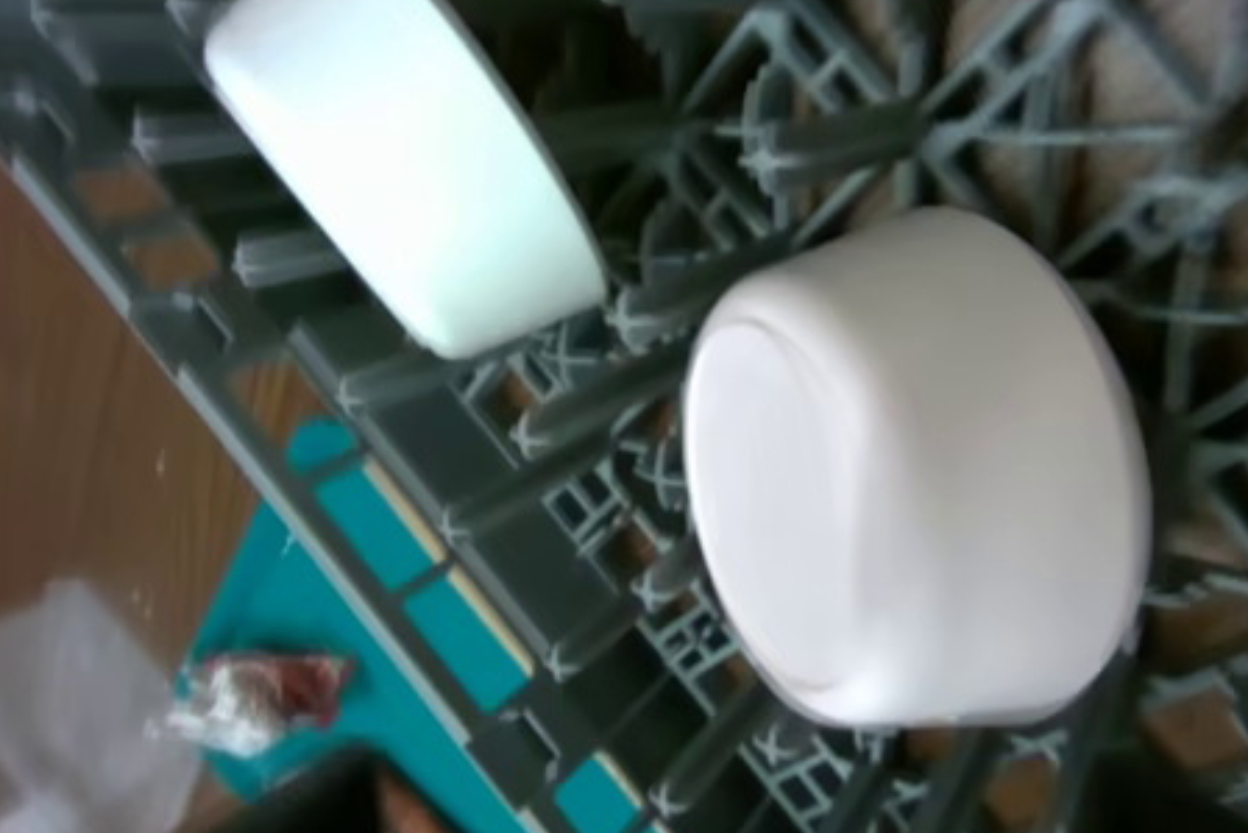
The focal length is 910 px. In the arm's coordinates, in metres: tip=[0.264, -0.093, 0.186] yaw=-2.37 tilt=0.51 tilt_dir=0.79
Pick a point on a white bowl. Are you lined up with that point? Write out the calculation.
White bowl: pixel (920, 488)
Going straight down, the gripper lands at: (976, 465)
Gap right in the picture ~ -0.008 m
Gap up in the picture ~ -0.004 m
Picture right, in the arm's axes = (cos(yaw), sin(yaw)) = (cos(-2.37), sin(-2.37)) = (-0.717, -0.697)
Picture up, in the arm's axes = (-sin(yaw), cos(yaw)) = (0.697, -0.717)
Move = gap right * picture right + gap up * picture up = -0.008 * (-0.717, -0.697) + (-0.004) * (0.697, -0.717) = (0.003, 0.008) m
New position = tip + move = (0.264, -0.093) + (0.003, 0.008) = (0.267, -0.085) m
Length of the move = sqrt(0.003**2 + 0.008**2) = 0.009 m
Lined up (within 0.02 m)? 0.009 < 0.02, so yes
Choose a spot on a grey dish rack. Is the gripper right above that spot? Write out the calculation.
Grey dish rack: pixel (876, 84)
Going straight down, the gripper lands at: (976, 465)
Gap right in the picture ~ -0.058 m
Gap up in the picture ~ 0.059 m
Picture right, in the arm's axes = (cos(yaw), sin(yaw)) = (cos(-2.37), sin(-2.37)) = (-0.717, -0.697)
Picture up, in the arm's axes = (-sin(yaw), cos(yaw)) = (0.697, -0.717)
Move = gap right * picture right + gap up * picture up = -0.058 * (-0.717, -0.697) + 0.059 * (0.697, -0.717) = (0.083, -0.002) m
New position = tip + move = (0.264, -0.093) + (0.083, -0.002) = (0.347, -0.095) m
Length of the move = sqrt(0.083**2 + (-0.002)**2) = 0.083 m
Lined up (within 0.02 m)? 0.083 >= 0.02, so no
